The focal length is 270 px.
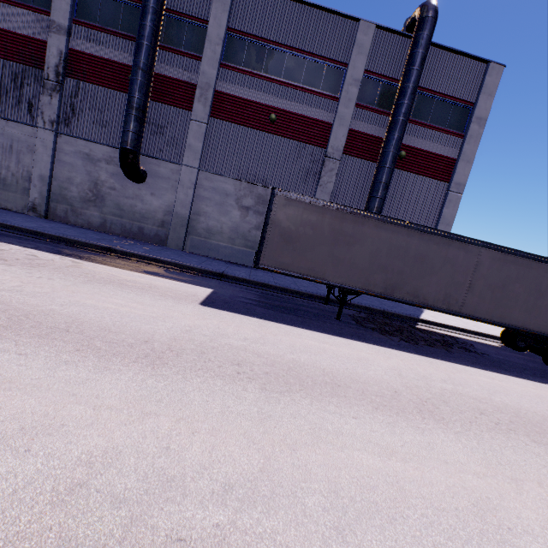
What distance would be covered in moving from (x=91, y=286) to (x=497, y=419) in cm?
982

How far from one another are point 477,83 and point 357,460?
71.3 ft

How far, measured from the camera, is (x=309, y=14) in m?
15.2

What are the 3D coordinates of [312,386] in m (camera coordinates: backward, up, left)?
(-4.95, -2.03, -0.69)

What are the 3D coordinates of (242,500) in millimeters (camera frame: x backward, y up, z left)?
(-2568, -2123, 293)

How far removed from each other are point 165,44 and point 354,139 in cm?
1179

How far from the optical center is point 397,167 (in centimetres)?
1675

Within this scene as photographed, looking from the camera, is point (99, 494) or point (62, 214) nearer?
point (99, 494)

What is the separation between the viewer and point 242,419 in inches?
144

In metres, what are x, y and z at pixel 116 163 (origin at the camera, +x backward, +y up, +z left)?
(-15.87, 6.42, 9.10)

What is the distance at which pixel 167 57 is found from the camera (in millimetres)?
15195

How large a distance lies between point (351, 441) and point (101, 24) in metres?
22.0

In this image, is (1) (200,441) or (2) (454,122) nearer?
(1) (200,441)

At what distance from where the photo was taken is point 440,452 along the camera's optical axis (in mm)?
3977

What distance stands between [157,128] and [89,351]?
50.3ft

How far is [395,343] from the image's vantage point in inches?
352

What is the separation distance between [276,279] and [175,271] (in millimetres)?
5198

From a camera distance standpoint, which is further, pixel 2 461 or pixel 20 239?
pixel 20 239

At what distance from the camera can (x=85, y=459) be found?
259 cm

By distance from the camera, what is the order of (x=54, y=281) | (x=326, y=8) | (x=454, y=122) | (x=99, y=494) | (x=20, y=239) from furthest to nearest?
1. (x=454, y=122)
2. (x=326, y=8)
3. (x=20, y=239)
4. (x=54, y=281)
5. (x=99, y=494)

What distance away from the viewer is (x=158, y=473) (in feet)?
8.64

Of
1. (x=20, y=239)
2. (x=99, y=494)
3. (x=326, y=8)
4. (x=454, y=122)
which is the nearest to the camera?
(x=99, y=494)

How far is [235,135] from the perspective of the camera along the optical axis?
52.5 feet
